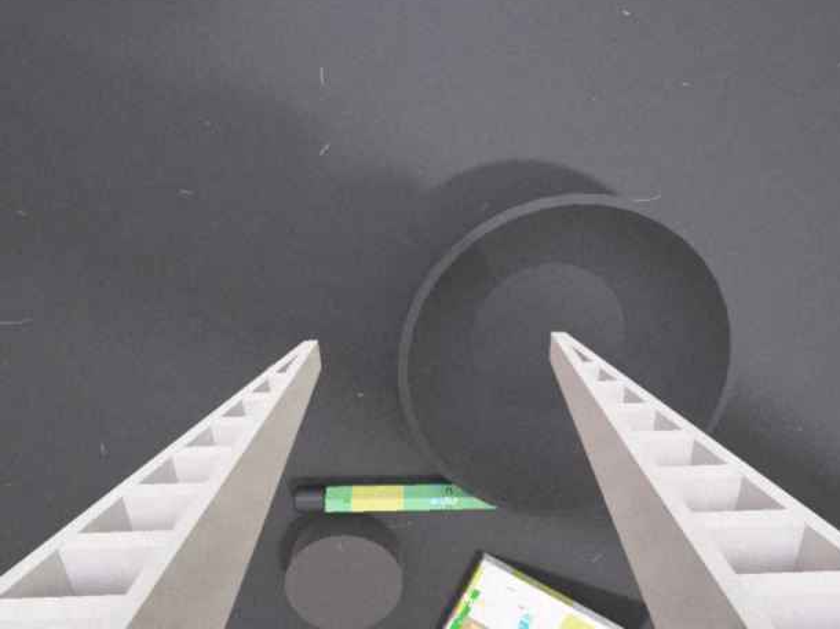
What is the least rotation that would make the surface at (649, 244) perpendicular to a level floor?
33 degrees
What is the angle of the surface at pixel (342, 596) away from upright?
90 degrees
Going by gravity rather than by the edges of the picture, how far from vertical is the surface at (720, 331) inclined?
24 degrees
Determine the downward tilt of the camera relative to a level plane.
73 degrees
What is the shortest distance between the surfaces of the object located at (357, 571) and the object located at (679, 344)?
5 centimeters
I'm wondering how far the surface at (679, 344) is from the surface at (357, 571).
15 centimeters
